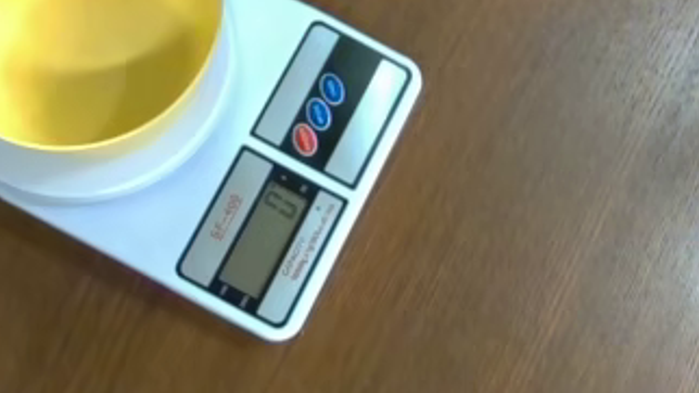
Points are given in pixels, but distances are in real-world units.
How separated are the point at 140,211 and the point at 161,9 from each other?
0.09 meters

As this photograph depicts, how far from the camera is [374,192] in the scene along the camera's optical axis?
0.35m

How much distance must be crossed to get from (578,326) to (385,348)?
9.1cm

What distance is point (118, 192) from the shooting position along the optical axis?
1.005 feet

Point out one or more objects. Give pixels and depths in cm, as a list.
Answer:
- scale (298, 181): 32.9 cm
- bowl (74, 9): 31.7 cm

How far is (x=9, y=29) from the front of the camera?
306 millimetres

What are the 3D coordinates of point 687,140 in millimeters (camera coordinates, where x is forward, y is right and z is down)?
(374, 167, -28)

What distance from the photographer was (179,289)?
30.8cm

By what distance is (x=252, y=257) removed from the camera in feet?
1.04

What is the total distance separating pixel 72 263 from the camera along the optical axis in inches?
12.85

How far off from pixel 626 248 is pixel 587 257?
2.0 cm

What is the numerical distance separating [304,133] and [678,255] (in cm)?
18.9

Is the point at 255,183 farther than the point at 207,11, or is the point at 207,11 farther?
the point at 255,183

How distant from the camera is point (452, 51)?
375 mm

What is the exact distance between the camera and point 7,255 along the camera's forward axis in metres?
0.32

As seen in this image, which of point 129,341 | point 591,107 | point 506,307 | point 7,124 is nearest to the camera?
point 7,124

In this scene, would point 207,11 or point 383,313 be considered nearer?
point 207,11

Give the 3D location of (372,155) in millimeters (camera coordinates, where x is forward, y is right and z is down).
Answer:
(340, 9, -19)
